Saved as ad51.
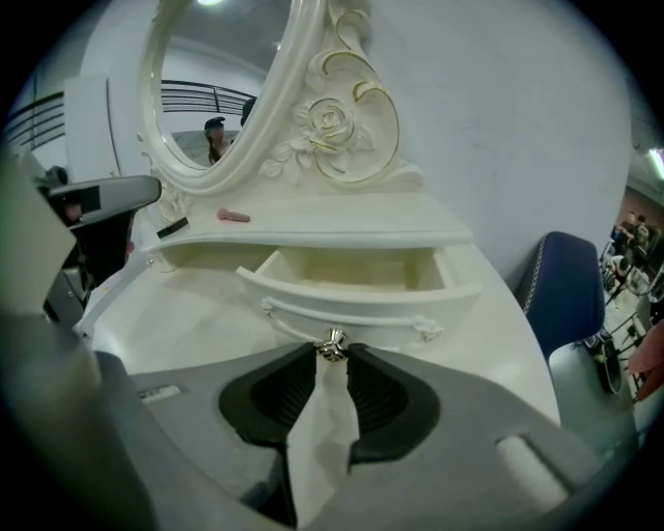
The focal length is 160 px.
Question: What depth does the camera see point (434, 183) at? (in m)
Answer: 0.200

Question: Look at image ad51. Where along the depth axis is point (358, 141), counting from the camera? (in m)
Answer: 0.166

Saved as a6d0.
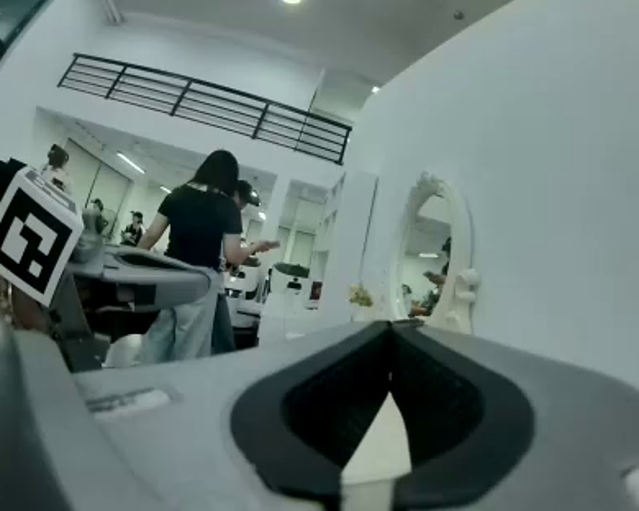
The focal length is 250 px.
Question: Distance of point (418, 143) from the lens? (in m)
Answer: 1.178

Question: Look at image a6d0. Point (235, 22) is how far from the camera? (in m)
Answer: 3.753

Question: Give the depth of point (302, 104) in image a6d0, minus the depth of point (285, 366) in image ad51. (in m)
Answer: 4.094

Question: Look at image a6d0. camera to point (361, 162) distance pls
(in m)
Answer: 2.426

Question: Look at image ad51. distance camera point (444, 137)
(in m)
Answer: 0.158

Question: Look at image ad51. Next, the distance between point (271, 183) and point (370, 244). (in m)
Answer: 0.218

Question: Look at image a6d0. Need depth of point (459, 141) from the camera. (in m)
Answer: 0.809

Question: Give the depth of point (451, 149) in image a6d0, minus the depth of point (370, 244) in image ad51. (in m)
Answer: 0.756

